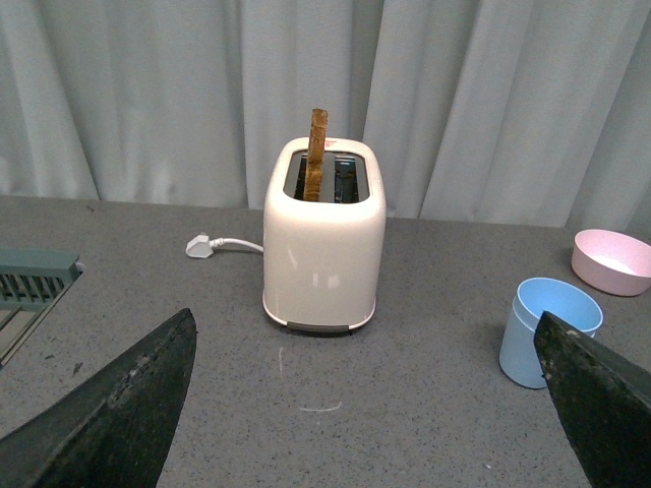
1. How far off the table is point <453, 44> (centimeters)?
28.1
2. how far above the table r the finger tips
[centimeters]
27.3
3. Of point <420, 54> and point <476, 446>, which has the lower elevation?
point <476, 446>
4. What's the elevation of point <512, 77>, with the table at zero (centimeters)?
24.6
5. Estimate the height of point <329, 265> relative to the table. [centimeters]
10.6
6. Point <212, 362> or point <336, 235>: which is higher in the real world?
point <336, 235>
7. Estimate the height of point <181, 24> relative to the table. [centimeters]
28.8
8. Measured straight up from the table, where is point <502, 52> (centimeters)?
27.8
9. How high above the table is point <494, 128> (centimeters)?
17.2
